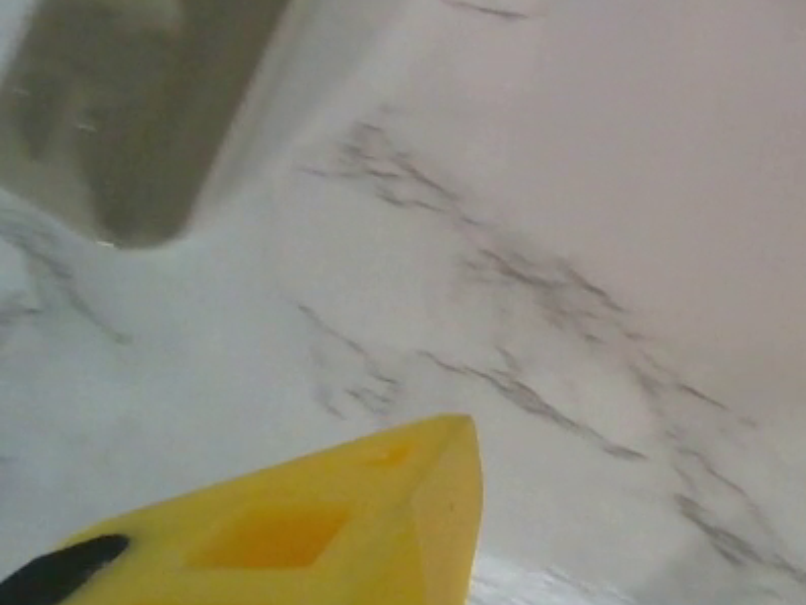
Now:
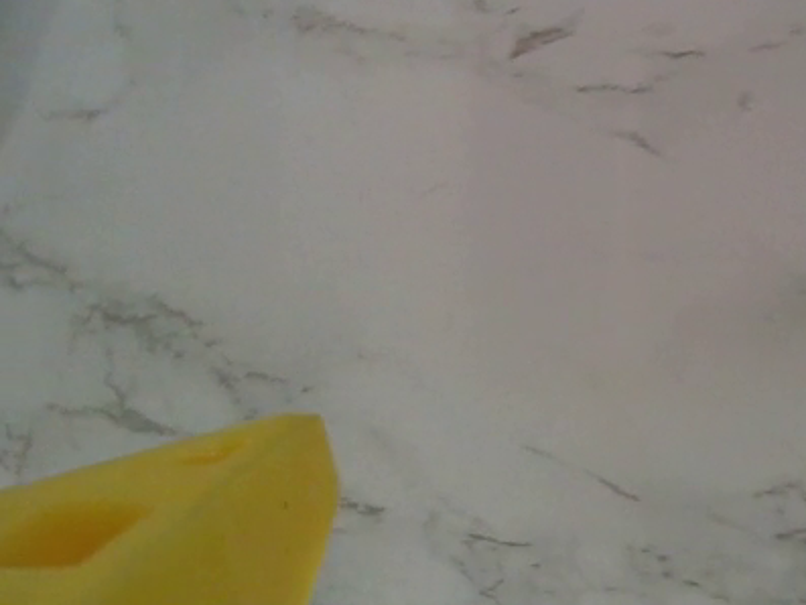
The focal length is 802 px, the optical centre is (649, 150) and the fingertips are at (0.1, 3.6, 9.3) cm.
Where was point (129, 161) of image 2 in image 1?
[552, 87]
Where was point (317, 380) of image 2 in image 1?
[763, 415]
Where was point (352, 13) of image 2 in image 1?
out of view
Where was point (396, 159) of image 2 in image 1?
out of view
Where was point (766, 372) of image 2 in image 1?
out of view
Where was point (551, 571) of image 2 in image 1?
out of view
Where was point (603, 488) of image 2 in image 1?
out of view
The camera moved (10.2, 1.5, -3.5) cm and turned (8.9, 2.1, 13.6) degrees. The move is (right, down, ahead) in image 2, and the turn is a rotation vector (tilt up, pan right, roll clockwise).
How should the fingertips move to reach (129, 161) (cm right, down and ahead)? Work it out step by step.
Match in image 1: (552, 87)
Lens distortion: small
Corrected for the turn = (552, 87) rotated by (-8.9, -2.1, -13.6) degrees = (525, 239)
Parallax in x = 525 - 129 = 396 px
Pixels from centre = 525 - 649 = -124 px
Depth = (focal length × move right - pixels from centre × move ahead) / parallax = (802 × 10.2 - (-124) × (-3.5)) / 396 = (8180.4 - 434) / 396 = 7746.4 / 396 = 19.6 cm
Right of the camera ≈ -12.9 cm
Down from the camera ≈ 0.3 cm
From the fingertips = (right, down, depth) - fingertips = (-12.9, 0.3, 19.6) - (0.1, 3.6, 9.3) = (-13.0, -3.3, 10.3) cm
Would closing now pinch that exact spot? no
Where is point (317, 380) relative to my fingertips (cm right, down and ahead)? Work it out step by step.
Match in image 1: (763, 415)
Lens distortion: small
Corrected for the turn = (763, 415) rotated by (-8.9, -2.1, -13.6) degrees = (817, 525)
Parallax in x = 817 - 317 = 500 px
Pixels from centre = 817 - 649 = 168 px
Depth = (focal length × move right - pixels from centre × move ahead) / parallax = (802 × 10.2 - 168 × (-3.5)) / 500 = (8180.4 - (-588)) / 500 = 8768.4 / 500 = 17.5 cm
Right of the camera = (x - centre x) × depth / focal length = (317 - 649) × 17.5 / 802 = -7.2 cm
Down from the camera = (y - centre y) × depth / focal length = (380 - 150) × 17.5 / 802 = 5.0 cm
From the fingertips = (right, down, depth) - fingertips = (-7.2, 5.0, 17.5) - (0.1, 3.6, 9.3) = (-7.3, 1.4, 8.2) cm
Would closing now pinch that exact spot? no
